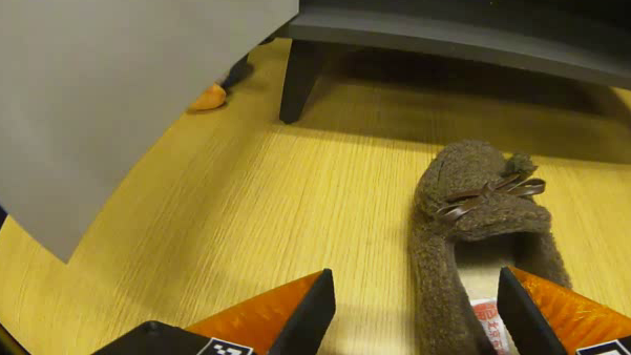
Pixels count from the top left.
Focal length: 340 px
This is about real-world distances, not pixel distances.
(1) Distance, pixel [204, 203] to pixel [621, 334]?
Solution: 0.304 m
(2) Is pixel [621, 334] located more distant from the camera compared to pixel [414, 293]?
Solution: nope
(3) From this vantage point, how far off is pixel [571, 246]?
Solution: 0.216 m
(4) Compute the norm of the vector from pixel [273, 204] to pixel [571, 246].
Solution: 0.259 m
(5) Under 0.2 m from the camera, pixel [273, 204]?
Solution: nope
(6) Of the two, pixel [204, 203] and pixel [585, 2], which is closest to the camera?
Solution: pixel [204, 203]
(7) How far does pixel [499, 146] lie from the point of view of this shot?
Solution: 0.313 m
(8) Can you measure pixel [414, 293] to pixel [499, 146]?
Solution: 0.205 m
